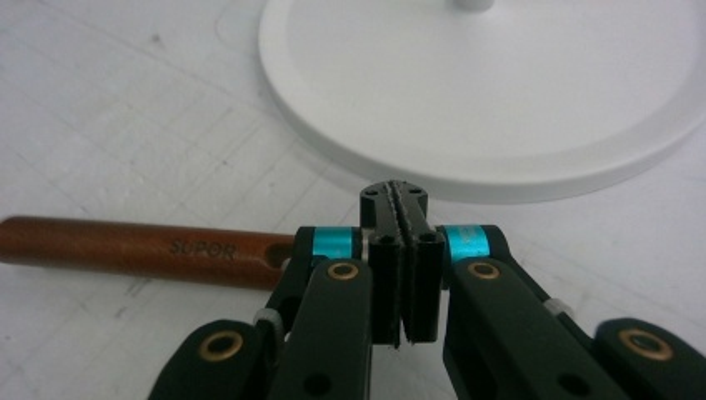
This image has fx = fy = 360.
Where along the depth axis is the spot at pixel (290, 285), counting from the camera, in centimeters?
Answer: 7.3 centimeters or so.
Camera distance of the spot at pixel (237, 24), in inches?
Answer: It's about 7.9 inches away.
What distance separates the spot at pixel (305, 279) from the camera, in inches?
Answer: Maybe 3.0 inches.
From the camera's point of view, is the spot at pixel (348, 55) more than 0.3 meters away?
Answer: No.
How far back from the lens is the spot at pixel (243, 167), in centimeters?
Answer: I'd say 14.9 centimeters.
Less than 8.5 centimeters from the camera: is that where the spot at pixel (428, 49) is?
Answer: No.
